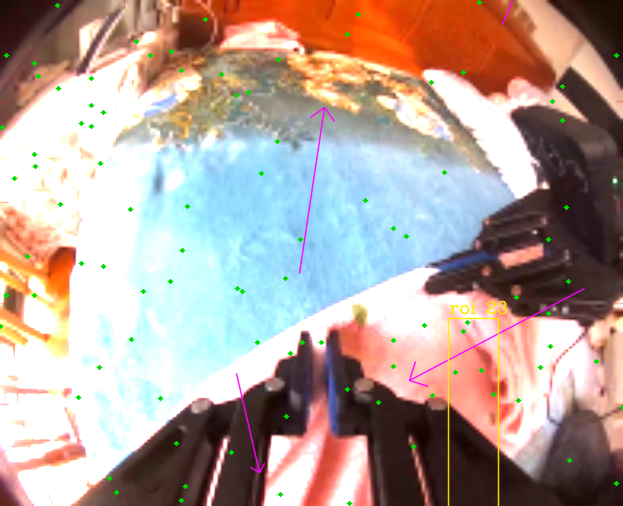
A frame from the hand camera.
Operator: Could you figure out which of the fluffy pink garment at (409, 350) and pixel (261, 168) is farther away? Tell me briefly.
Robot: I think pixel (261, 168).
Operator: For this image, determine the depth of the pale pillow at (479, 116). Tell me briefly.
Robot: Around 42.1 cm.
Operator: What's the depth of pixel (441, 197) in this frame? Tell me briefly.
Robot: Pixel (441, 197) sits about 29.2 cm away.
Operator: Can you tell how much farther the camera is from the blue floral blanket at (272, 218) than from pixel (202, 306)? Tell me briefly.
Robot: The gap is 4.4 cm.
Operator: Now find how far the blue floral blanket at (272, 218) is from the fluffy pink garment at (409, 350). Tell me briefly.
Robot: It comes to 15.5 cm.
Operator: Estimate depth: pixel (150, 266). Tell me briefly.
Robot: About 15.9 cm from the camera.
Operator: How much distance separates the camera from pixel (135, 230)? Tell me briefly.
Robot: Around 16.5 cm.
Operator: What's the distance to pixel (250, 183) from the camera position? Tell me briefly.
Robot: It's 21.3 cm away.
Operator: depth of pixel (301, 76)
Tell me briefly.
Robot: It's 35.8 cm away.
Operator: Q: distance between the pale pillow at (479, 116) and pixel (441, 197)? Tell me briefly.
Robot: Looks like 42.4 cm.
